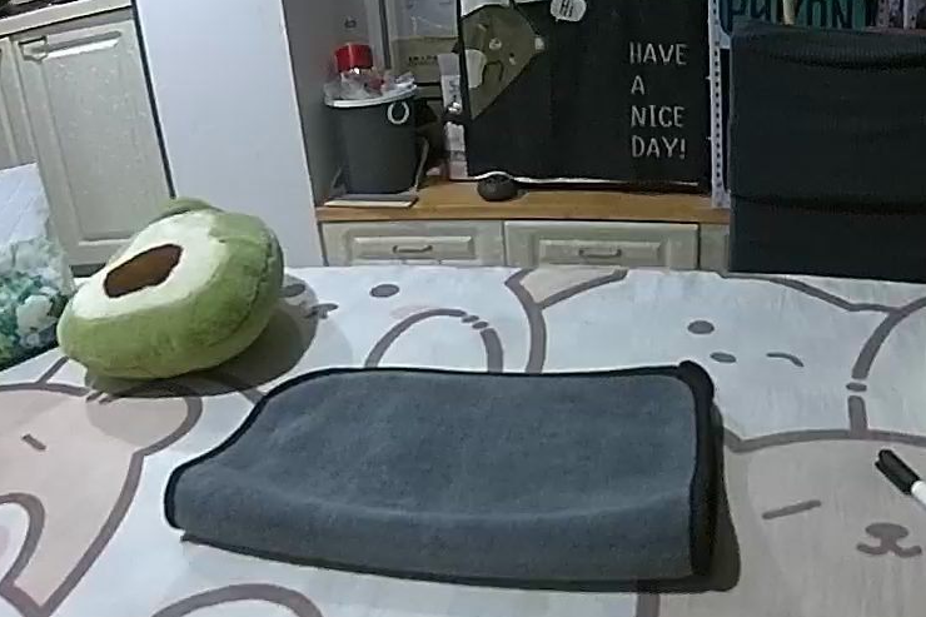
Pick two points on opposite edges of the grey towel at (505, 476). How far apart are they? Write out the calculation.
Actual size ~ 30.5 cm
Endpoints: (168, 483), (719, 473)
Size in pixels = sqrt((719 - 168)**2 + (483 - 473)**2) = 551 px
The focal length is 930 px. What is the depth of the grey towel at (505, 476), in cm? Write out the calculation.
Distance from the camera = focal length * actual size / size in pixels = 930 * 30.5 / 551 = 51.5 cm
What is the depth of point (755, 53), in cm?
115.9
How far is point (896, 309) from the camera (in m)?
0.68
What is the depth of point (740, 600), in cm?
44.6
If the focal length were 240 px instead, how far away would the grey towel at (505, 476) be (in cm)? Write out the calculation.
Distance from the camera = focal length * actual size / size in pixels = 240 * 30.5 / 551 = 13.3 cm
